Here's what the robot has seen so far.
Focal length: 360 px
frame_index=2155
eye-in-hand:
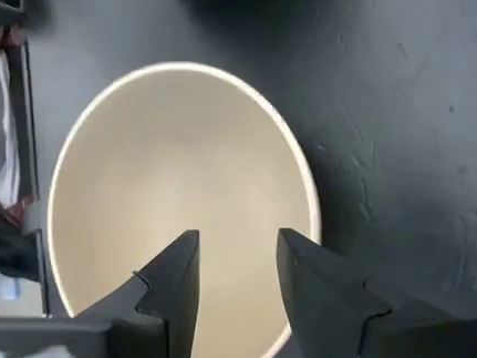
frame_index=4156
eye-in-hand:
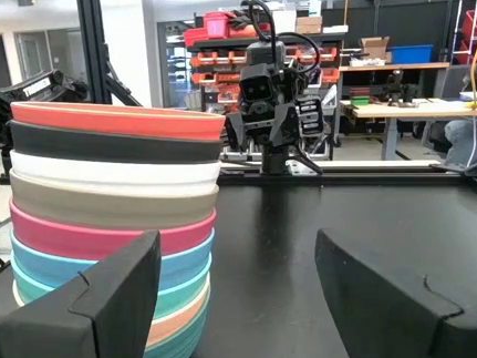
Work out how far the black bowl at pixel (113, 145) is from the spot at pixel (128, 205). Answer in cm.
approximately 3.6 centimetres
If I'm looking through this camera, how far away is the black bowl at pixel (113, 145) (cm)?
approximately 19.5 centimetres
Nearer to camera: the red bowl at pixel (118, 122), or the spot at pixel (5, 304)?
the red bowl at pixel (118, 122)
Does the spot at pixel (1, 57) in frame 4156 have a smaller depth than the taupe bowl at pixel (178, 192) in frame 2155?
no
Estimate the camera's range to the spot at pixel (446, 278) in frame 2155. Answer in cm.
approximately 18.1 centimetres
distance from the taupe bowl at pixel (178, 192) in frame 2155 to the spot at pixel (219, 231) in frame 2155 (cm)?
approximately 3.7 centimetres
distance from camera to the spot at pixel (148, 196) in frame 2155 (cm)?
approximately 22.4 centimetres
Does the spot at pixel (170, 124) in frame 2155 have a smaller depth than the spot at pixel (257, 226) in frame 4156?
yes
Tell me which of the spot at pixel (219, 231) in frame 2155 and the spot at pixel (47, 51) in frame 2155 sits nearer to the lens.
the spot at pixel (219, 231) in frame 2155
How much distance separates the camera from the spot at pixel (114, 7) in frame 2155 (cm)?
approximately 28.9 centimetres
